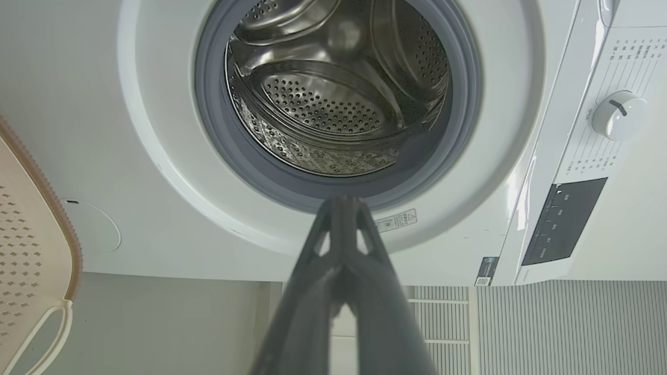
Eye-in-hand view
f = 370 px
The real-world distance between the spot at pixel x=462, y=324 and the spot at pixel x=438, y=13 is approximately 195.8 cm.
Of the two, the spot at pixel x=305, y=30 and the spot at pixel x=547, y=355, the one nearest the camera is the spot at pixel x=305, y=30.
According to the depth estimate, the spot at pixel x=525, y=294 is 194.3 cm from the camera.
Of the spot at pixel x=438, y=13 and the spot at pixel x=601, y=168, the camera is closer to the spot at pixel x=438, y=13.
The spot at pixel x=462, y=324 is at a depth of 199.2 cm.
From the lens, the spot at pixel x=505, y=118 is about 44.0 cm away.
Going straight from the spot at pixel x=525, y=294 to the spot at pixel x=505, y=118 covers 184.3 cm.
